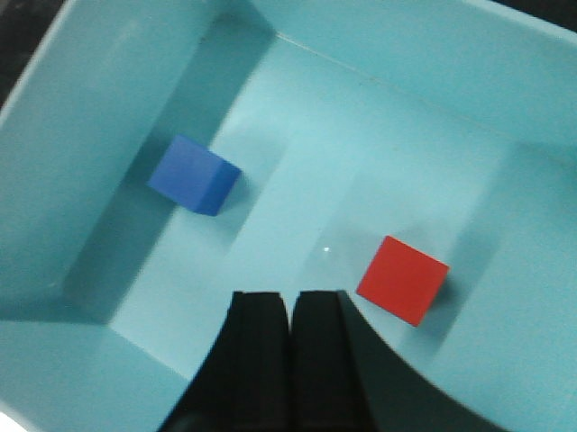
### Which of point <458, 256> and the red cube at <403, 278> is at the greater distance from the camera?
point <458, 256>

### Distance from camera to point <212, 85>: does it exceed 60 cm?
nope

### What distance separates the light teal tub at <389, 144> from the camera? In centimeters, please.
28.7 cm

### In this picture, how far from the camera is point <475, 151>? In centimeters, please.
27.7 cm

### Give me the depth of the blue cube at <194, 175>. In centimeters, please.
27.2 cm

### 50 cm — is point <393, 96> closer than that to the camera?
yep

